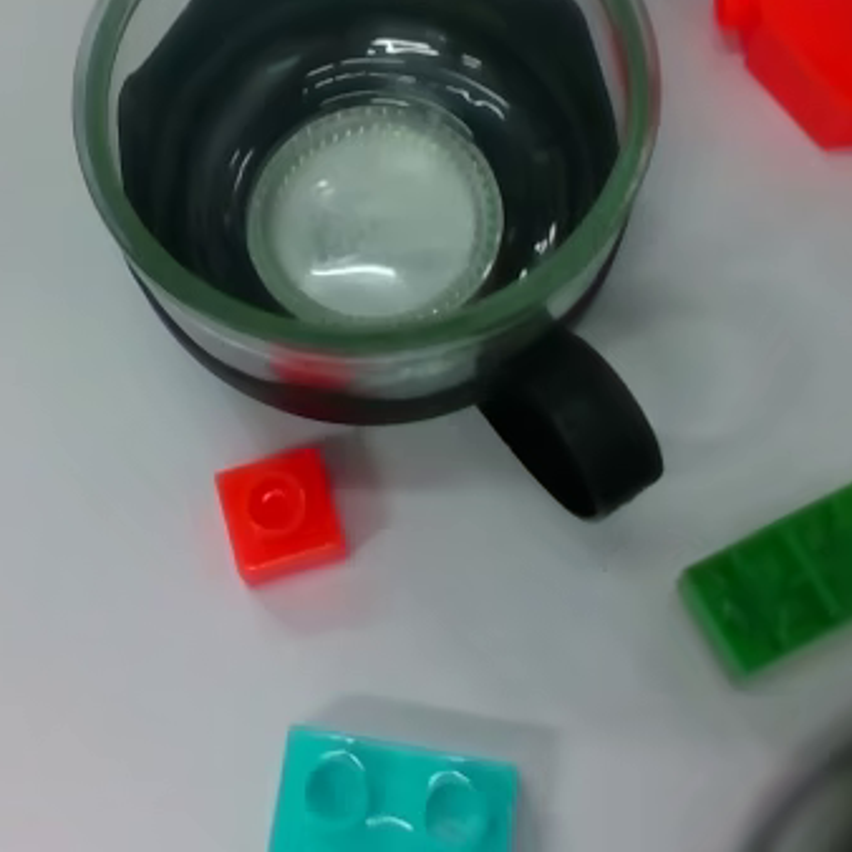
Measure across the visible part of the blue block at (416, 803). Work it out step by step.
Physical span ≈ 3.2 cm
Opposite edges: (281, 788), (512, 814)
Span in pixels = √((512 - 281)² + (814 - 788)²) = 232 px
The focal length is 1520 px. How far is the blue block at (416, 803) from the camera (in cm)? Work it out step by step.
Distance = focal length · physical span / span in pixels = 1520 · 3.2 / 232 = 21.0 cm
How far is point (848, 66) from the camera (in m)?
0.239
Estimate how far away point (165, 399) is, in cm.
23.8
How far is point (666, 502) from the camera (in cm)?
22.9
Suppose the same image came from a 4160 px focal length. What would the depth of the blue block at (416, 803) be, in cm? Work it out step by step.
Distance = focal length · physical span / span in pixels = 4160 · 3.2 / 232 = 57.4 cm
